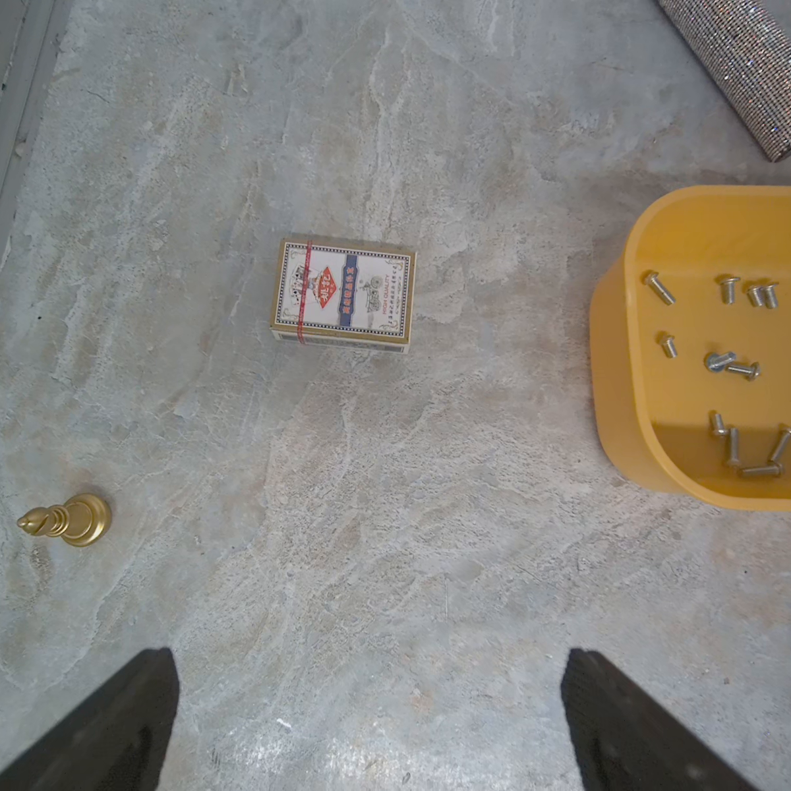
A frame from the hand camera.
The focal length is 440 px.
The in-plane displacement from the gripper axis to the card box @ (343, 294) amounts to 0.018 m to the left and 0.026 m up.
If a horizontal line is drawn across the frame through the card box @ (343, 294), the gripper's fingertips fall below it.
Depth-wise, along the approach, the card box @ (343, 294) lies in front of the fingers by 0.214 m.
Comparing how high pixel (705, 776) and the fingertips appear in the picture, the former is lower.
